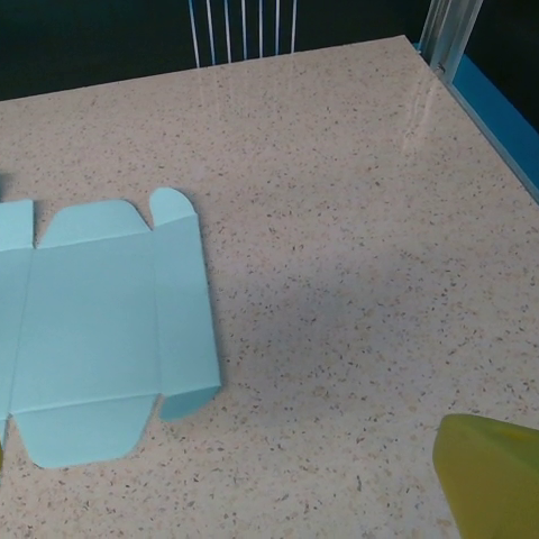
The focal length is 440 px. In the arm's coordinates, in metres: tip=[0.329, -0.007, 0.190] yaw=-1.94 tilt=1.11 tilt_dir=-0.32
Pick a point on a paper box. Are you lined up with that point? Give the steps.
Paper box: pixel (64, 336)
Going straight down, the gripper lands at: (245, 536)
Error right in the picture ≈ -0.124 m
Error up in the picture ≈ 0.128 m
Picture right, in the arm's axes = (cos(yaw), sin(yaw)) = (cos(-1.94), sin(-1.94)) = (-0.361, -0.933)
Picture up, in the arm's axes = (-sin(yaw), cos(yaw)) = (0.933, -0.361)
Move = error right × picture right + error up × picture up = -0.124 × (-0.361, -0.933) + 0.128 × (0.933, -0.361) = (0.164, 0.069) m
New position = tip + move = (0.329, -0.007) + (0.164, 0.069) = (0.493, 0.062) m
Distance to move = √(0.164² + 0.069²) = 0.178 m
Lined up (within 0.02 m)? 0.178 ≥ 0.02, so no
